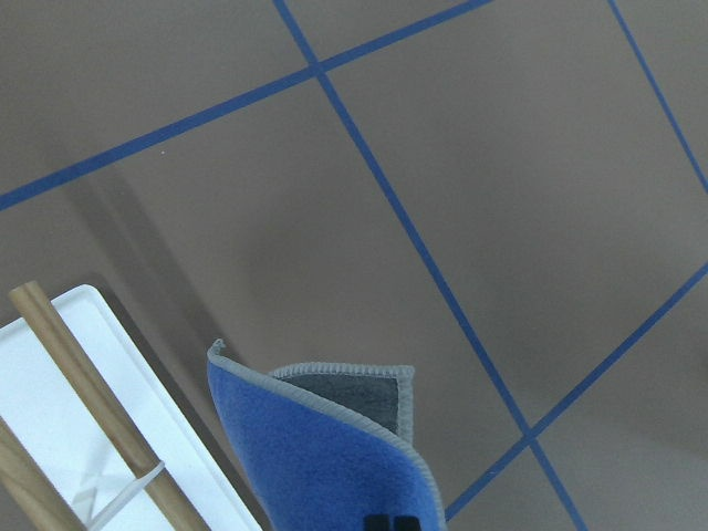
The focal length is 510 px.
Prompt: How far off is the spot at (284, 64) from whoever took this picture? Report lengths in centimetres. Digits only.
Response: 45.1

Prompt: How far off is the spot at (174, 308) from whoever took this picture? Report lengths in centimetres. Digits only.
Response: 39.1

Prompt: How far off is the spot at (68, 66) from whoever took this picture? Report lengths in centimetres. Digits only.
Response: 38.6

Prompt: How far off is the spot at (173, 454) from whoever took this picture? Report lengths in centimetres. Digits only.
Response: 37.5

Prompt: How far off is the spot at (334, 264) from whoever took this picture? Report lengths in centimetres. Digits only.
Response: 44.4

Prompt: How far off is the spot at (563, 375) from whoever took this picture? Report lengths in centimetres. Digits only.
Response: 51.8

